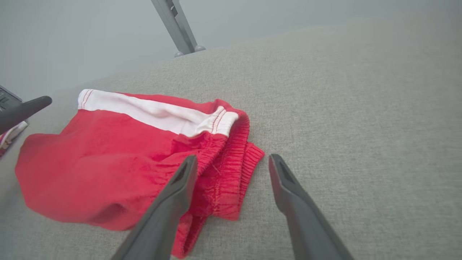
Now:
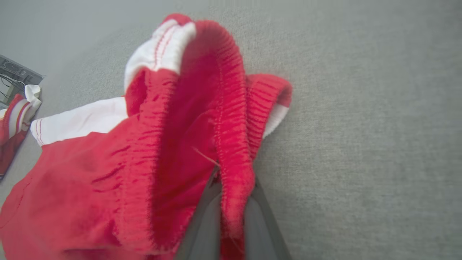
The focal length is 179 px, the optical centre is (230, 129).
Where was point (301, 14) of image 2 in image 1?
[241, 89]
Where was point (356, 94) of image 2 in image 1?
[259, 138]
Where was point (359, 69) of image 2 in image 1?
[263, 125]
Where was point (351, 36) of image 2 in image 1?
[263, 106]
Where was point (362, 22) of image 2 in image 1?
[270, 98]
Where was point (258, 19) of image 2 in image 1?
[216, 88]
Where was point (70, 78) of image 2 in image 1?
[62, 109]
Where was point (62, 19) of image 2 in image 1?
[59, 55]
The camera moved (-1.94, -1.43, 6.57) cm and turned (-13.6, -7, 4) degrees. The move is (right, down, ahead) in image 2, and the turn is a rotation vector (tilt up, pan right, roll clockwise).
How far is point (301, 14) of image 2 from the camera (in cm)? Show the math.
In image 1: (241, 89)
Lens distortion: small
With the camera's turn undone = (241, 89) rotated by (13.6, 7, -4) degrees = (261, 38)
Disparity in x = 261 - 301 = -40 px
Pixels from centre = 261 - 230 = 31 px
Depth = (focal length * move right - pixels from centre * move ahead) / disparity = (179 * (-1.94) - 31 * 6.57) / (-40) = (-347.26 - 203.67) / (-40) = -550.93 / (-40) = 13.8 cm
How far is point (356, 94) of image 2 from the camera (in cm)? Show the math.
In image 1: (259, 138)
Lens distortion: small
With the camera's turn undone = (259, 138) rotated by (13.6, 7, -4) degrees = (282, 92)
Disparity in x = 282 - 356 = -74 px
Pixels from centre = 282 - 230 = 52 px
Depth = (focal length * move right - pixels from centre * move ahead) / disparity = (179 * (-1.94) - 52 * 6.57) / (-74) = (-347.26 - 341.64) / (-74) = -688.9 / (-74) = 9.3 cm
